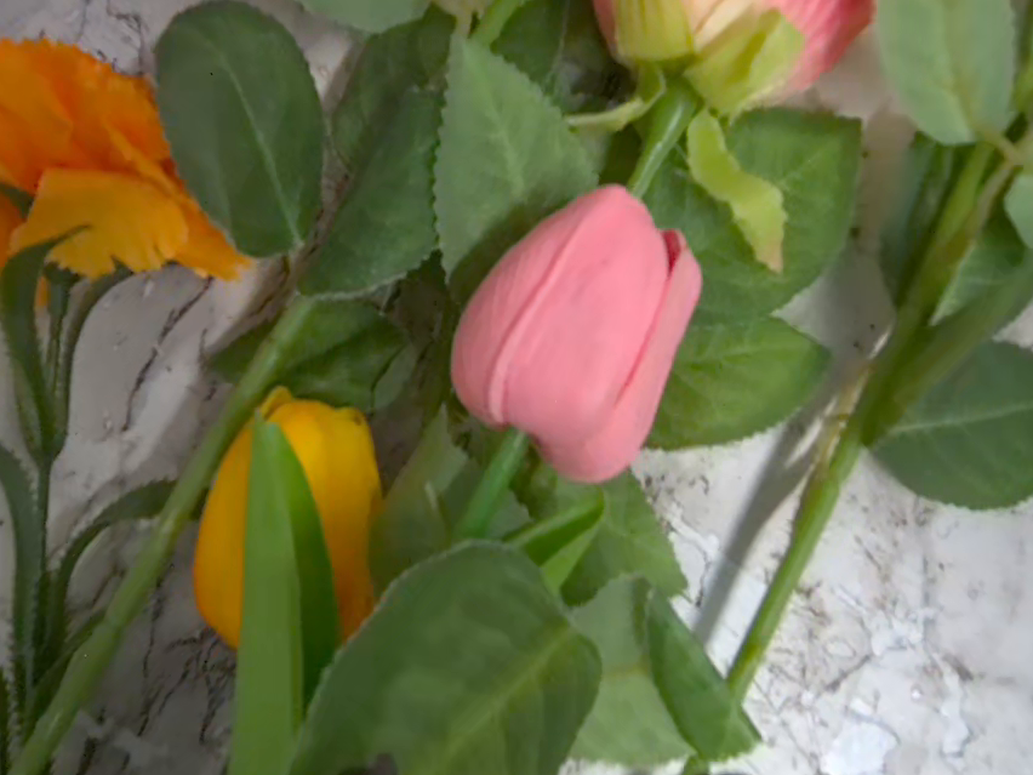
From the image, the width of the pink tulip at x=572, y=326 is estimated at 3.3 cm.
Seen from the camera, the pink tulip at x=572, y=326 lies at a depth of 12.8 cm.
